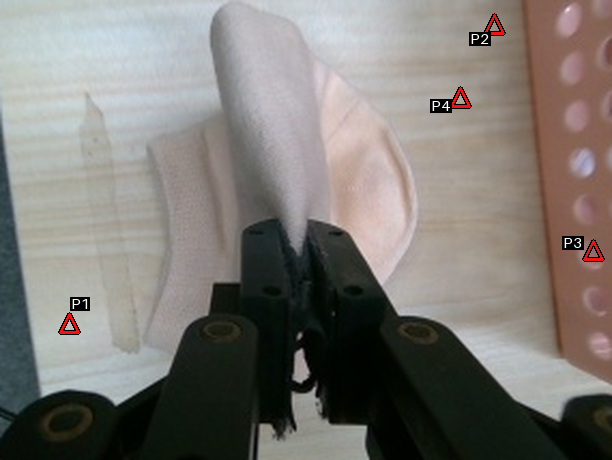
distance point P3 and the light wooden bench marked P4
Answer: 6.8 centimeters.
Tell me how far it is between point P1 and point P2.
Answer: 18.6 centimeters.
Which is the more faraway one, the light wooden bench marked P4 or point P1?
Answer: The light wooden bench marked P4.
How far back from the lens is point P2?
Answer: 17.9 centimeters.
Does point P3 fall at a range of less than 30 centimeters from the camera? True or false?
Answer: True.
